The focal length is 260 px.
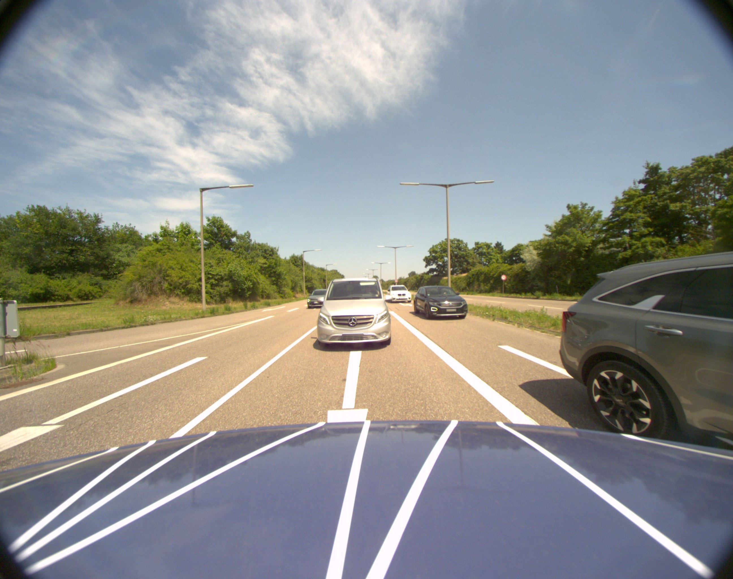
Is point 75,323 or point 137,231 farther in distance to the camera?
point 137,231

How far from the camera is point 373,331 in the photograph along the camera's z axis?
6031 mm

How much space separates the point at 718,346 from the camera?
1.82 meters

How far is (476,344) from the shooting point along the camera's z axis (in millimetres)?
7146

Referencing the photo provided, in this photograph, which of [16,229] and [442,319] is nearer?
[442,319]

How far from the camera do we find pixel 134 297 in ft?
70.8

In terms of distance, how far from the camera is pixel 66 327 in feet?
39.5

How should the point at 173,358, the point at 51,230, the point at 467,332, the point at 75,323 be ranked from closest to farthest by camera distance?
the point at 173,358
the point at 467,332
the point at 75,323
the point at 51,230

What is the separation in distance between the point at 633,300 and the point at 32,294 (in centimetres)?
4656

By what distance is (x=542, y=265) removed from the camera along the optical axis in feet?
92.7

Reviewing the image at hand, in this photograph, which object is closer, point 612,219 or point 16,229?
point 612,219

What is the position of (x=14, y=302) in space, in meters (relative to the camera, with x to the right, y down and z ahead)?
(-36.88, 1.06, 26.85)

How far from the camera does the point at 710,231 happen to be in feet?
52.0

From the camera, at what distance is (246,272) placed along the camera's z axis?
2746cm

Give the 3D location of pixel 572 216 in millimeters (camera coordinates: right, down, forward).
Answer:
(18784, -6902, 23601)

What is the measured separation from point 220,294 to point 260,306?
3881 millimetres

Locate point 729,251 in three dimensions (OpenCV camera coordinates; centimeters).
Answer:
(2054, -231, 1462)

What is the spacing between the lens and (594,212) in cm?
2360

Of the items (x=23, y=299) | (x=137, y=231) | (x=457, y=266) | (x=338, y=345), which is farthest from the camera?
(x=457, y=266)

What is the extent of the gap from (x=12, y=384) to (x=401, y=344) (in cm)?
806

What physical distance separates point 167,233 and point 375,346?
107 ft

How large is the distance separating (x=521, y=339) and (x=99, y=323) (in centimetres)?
1952

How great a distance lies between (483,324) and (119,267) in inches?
2099
